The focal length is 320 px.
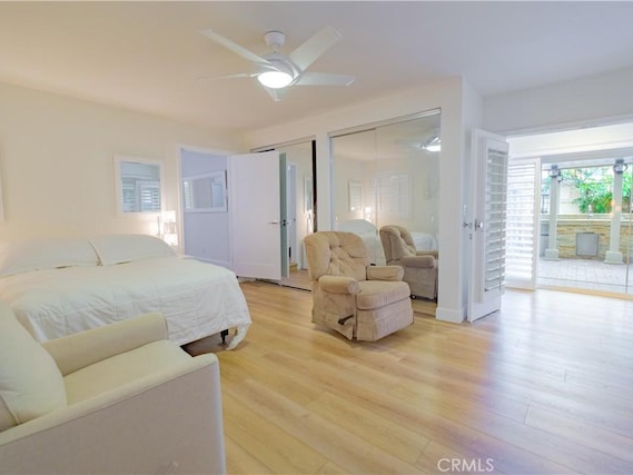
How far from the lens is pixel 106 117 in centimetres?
385

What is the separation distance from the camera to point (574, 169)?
5340 mm

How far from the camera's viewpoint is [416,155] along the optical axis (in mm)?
3957

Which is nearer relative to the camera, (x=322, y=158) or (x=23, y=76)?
(x=23, y=76)

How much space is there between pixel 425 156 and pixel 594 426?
9.40 ft

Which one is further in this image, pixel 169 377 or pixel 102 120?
pixel 102 120

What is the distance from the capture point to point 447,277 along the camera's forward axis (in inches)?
138

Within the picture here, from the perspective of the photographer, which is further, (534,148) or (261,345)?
(534,148)

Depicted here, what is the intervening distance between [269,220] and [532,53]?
3.68 metres

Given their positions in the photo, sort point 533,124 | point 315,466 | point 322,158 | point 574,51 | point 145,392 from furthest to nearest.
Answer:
point 322,158 → point 533,124 → point 574,51 → point 315,466 → point 145,392

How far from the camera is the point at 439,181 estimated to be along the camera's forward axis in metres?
3.53

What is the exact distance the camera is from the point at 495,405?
77.9 inches

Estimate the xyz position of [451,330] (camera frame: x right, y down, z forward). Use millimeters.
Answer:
(1316, 916, 3211)

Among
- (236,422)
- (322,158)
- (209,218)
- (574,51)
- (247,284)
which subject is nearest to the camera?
(236,422)

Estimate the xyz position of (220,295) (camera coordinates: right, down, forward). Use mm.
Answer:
(-802, 484, 2695)

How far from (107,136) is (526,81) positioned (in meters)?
4.74

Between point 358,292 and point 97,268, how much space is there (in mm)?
2364

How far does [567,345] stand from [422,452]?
6.73 feet

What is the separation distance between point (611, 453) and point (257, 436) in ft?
5.70

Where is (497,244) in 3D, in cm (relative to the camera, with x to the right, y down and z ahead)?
(207, 8, 375)

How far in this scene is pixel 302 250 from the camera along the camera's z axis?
5.98 metres

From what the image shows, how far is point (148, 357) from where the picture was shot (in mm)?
1530

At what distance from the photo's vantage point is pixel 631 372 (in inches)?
93.0
